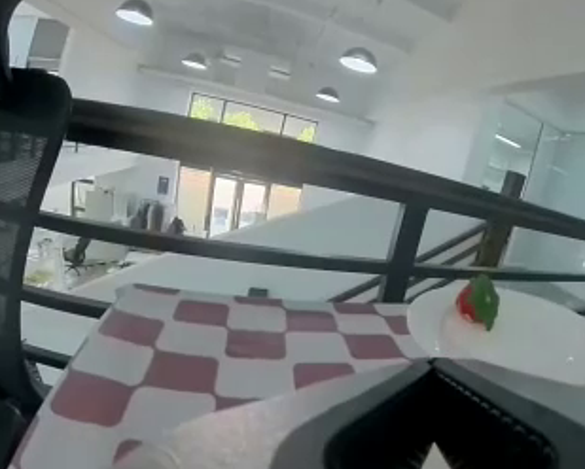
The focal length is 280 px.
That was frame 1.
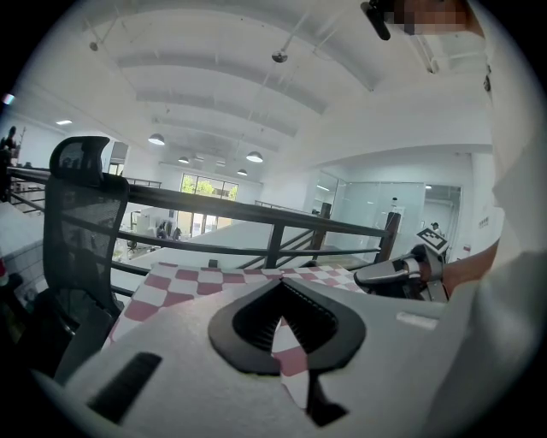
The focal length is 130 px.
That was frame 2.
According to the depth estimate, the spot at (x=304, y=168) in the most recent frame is 3.78 m from the camera.
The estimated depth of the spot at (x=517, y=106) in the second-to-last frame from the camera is 3.13 m.
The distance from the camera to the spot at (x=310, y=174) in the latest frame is 3.77 m.
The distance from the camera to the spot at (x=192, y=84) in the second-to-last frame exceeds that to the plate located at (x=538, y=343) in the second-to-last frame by 5.90 m.
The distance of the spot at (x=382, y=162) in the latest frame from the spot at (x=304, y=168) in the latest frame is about 2.22 m.
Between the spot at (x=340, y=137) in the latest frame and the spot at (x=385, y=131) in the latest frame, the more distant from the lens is the spot at (x=340, y=137) in the latest frame.
